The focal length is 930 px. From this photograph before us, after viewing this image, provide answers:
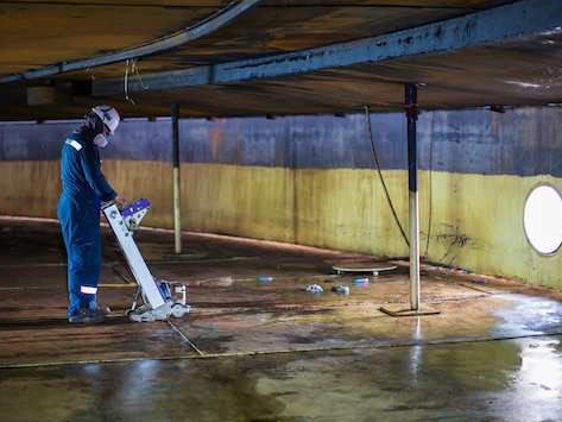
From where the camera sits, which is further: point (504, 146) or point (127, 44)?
point (504, 146)

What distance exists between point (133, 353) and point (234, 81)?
121 inches

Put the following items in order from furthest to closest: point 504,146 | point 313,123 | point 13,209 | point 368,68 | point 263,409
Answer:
1. point 13,209
2. point 313,123
3. point 504,146
4. point 368,68
5. point 263,409

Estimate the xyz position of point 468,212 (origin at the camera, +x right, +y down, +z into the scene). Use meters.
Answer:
(2.21, 0.01, 11.06)

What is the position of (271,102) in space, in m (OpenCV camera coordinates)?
(-0.11, -1.29, 11.16)

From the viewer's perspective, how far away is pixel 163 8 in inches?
225

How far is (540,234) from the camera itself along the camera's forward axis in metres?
9.94

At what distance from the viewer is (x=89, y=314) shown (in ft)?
26.3

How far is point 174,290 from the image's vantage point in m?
9.76

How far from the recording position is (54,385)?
5971mm

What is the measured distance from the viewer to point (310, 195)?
13.9 metres

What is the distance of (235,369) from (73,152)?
8.63 ft

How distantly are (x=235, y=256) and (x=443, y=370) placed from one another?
6.72 meters

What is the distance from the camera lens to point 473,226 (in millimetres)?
10975

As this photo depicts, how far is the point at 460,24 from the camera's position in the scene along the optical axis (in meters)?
5.88

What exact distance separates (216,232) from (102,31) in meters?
9.29

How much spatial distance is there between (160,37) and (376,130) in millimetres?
6120

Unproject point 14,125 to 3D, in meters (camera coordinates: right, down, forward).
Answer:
(-5.57, -1.79, 19.35)

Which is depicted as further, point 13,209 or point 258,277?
point 13,209

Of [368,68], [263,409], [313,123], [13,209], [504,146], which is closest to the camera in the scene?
[263,409]

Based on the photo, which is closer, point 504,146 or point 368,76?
point 368,76

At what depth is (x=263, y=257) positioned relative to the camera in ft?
41.9

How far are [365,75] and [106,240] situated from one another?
7.81m
